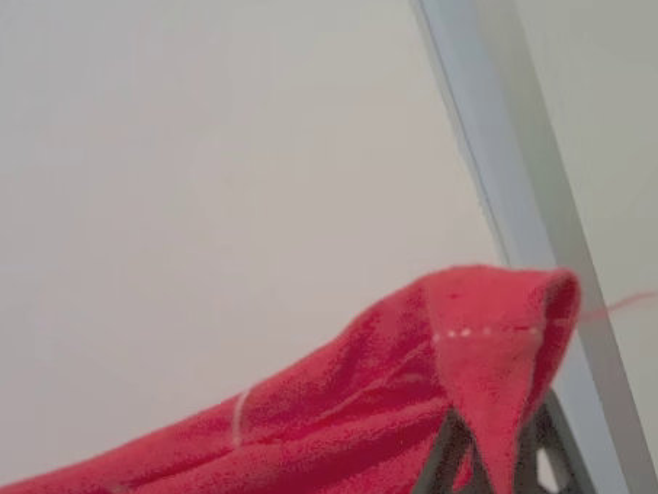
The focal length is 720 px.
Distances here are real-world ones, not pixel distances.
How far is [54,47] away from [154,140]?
7.3 centimetres

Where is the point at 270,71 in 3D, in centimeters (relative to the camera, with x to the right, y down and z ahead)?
(-3.1, -10.1, 43.8)

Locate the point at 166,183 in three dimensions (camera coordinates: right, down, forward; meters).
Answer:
(-0.093, -0.037, 0.459)

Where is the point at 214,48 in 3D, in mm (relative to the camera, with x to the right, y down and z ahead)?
(-63, -113, 441)

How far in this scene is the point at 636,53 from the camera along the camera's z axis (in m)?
0.38

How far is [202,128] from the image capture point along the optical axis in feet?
1.49

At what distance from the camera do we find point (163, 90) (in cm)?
45.2

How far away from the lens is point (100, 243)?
46.4 centimetres

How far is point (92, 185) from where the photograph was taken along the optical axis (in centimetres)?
46.1

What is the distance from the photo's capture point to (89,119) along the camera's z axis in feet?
1.50

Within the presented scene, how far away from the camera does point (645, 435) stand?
1.340 feet

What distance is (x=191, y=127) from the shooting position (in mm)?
454

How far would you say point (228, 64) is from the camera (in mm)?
441
